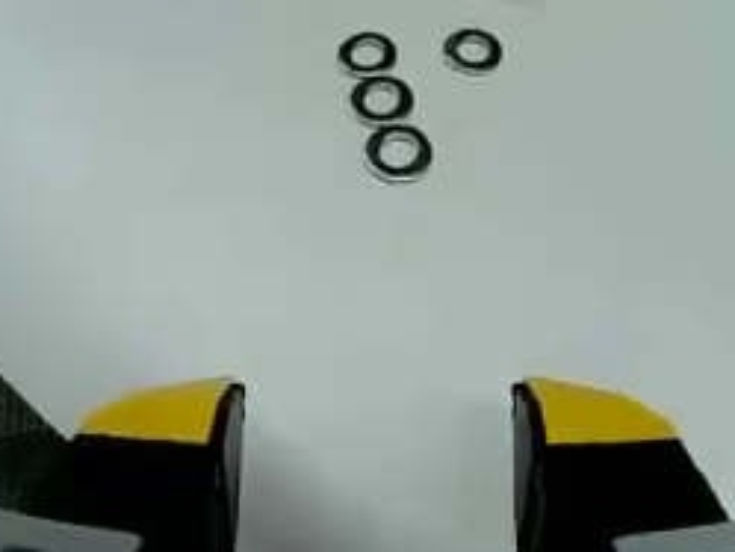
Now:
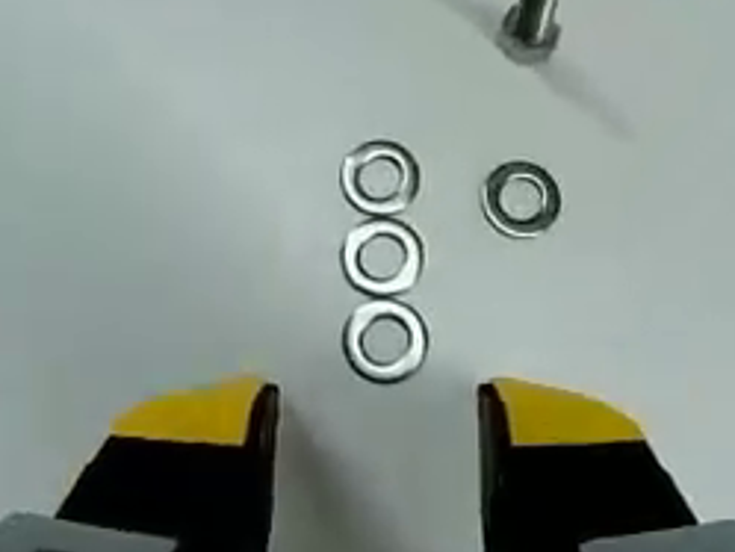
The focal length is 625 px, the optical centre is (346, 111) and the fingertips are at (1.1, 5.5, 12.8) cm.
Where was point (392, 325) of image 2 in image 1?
[399, 142]
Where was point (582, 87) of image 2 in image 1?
out of view
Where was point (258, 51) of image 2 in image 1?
[253, 0]
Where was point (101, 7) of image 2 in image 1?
out of view
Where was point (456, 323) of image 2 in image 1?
[443, 137]
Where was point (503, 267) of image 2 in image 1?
[470, 96]
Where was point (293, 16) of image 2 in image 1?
out of view
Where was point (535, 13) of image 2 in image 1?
out of view
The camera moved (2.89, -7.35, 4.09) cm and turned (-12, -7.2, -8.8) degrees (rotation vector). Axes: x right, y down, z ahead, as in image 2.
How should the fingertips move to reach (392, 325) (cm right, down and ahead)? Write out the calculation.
In image 1: (399, 142)
Lens distortion: small
Corrected for the turn = (399, 142) rotated by (12, 7.2, 8.8) degrees = (485, 24)
Disparity in y = 24 − 325 = -301 px
Pixels from centre = 24 − 111 = -87 px
Depth = (focal length × move down − pixels from centre × move ahead) / disparity = (625 × (-7.35) − (-87) × 4.09) / (-301) = (-4593.75 − (-355.83)) / (-301) = -4237.92 / (-301) = 14.1 cm
Right of the camera ≈ 1.1 cm
Down from the camera ≈ 5.1 cm
From the fingertips = (right, down, depth) − fingertips = (1.1, 5.1, 14.1) − (1.1, 5.5, 12.8) = (0.0, -0.4, 1.3) cm
If I closed now, would that point be between the fingertips? maybe
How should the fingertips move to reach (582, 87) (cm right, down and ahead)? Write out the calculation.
In image 1: out of view, so can't triangulate
Depth by eye ≈ 15.9 cm
Right of the camera ≈ 6.3 cm
Down from the camera ≈ -0.6 cm
From the fingertips = (right, down, depth) − fingertips = (6.3, -0.6, 15.9) − (1.1, 5.5, 12.8) = (5.2, -6.1, 3.1) cm
If I closed now, would that point be between the fingertips? no
